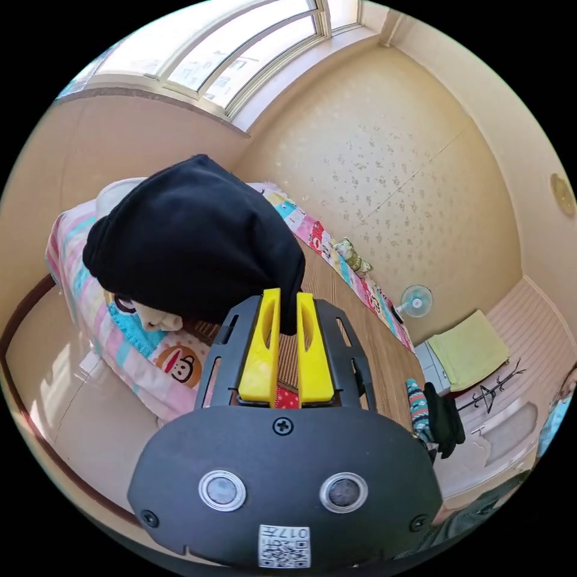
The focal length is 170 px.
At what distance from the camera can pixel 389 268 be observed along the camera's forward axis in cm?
186.3

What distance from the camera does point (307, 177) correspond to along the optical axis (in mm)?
1564

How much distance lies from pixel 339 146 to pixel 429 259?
1672 mm

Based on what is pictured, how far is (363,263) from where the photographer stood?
5.576ft

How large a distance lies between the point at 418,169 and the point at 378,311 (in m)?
1.598

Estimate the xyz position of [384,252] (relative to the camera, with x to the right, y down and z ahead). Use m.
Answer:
(1.112, -0.492, 1.782)

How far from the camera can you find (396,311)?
6.103ft

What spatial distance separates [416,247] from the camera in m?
1.640

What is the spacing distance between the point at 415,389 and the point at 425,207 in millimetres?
1815

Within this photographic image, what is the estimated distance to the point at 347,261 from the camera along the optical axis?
5.308 ft

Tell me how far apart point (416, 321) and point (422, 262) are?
950 millimetres

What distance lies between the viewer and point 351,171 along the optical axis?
4.667ft

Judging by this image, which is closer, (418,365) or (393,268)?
(418,365)

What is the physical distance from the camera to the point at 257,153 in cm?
152.9

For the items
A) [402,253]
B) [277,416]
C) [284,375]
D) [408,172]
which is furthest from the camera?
[402,253]

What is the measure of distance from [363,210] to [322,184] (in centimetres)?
52.2

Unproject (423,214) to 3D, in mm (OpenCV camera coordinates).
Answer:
(1498, -893, 1421)

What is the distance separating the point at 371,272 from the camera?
1940 millimetres

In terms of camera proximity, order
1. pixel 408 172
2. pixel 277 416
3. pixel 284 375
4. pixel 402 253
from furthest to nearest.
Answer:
pixel 402 253, pixel 408 172, pixel 284 375, pixel 277 416

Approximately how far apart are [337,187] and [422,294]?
1.529m

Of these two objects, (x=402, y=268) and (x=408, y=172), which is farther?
(x=402, y=268)

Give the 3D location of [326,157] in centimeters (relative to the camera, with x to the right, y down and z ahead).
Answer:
(37.9, -143.3, 140.5)
